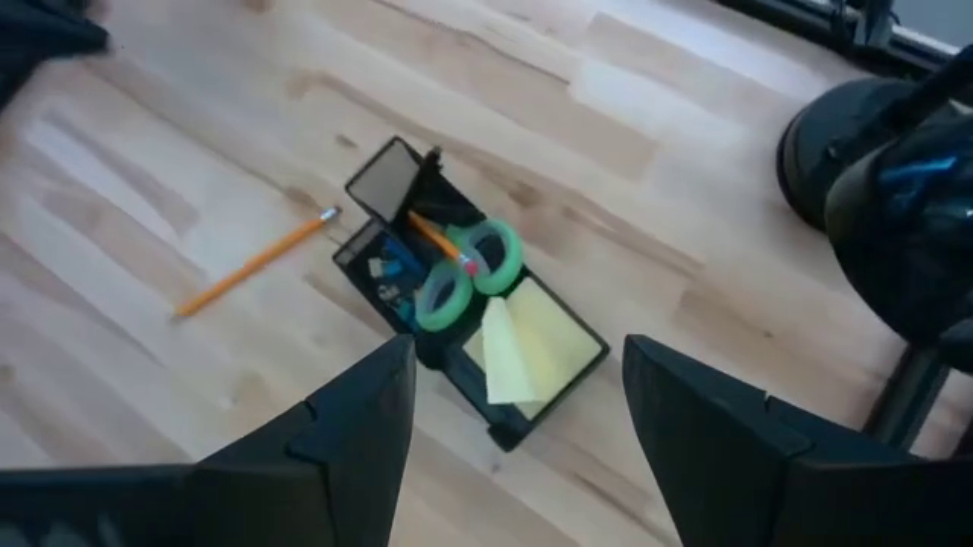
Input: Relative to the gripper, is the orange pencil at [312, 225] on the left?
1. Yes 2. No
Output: 1
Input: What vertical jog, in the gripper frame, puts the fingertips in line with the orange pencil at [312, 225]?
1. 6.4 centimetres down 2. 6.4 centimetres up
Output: 1
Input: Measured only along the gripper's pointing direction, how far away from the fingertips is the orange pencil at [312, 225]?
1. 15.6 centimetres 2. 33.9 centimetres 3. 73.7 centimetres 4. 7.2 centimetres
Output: 2
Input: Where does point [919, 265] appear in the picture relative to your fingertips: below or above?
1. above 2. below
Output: 1
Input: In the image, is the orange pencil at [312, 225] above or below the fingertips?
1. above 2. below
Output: 1
